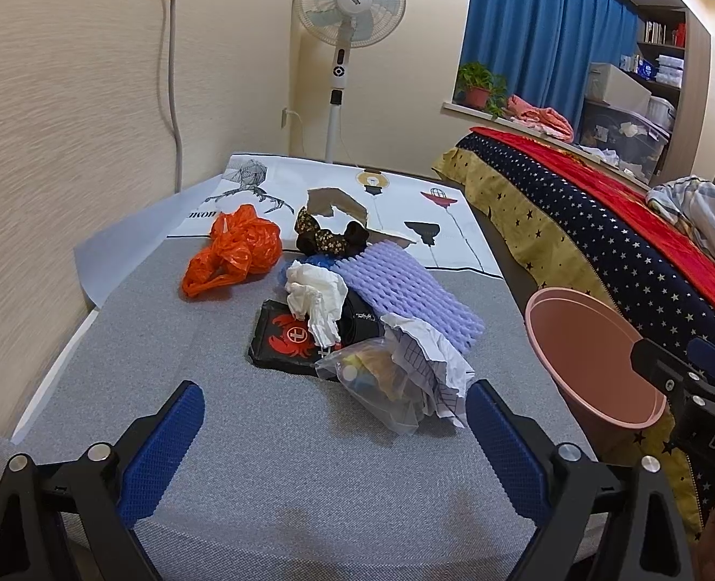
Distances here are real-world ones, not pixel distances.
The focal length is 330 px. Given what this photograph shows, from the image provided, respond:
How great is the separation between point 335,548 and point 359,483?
0.047 metres

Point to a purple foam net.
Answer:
(401, 288)

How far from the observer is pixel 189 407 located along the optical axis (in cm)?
9.4

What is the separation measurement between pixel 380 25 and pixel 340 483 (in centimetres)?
146.2

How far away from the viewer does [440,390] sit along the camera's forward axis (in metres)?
0.210

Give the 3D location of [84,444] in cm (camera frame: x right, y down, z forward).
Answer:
(-18.5, 10.7, 15.2)

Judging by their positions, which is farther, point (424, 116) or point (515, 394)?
point (424, 116)

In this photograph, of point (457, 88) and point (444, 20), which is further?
point (457, 88)

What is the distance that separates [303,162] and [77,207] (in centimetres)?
46.3

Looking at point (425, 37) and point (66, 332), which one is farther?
point (425, 37)

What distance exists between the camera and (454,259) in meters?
0.445

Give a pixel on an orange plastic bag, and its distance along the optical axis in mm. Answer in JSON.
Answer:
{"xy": [234, 249], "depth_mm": 294}

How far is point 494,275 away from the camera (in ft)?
1.433

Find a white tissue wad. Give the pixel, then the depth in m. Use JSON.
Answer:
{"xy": [315, 294], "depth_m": 0.261}

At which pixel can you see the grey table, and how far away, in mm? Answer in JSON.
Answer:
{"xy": [238, 456], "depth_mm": 186}

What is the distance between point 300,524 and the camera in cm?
15.7

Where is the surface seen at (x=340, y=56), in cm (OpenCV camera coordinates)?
(-5.7, -97.9, 114.8)

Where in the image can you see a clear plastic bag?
(373,385)

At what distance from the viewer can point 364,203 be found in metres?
0.556

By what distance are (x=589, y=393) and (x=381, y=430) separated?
0.437 metres

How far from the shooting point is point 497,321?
35.0cm

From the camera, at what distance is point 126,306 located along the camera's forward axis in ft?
0.864
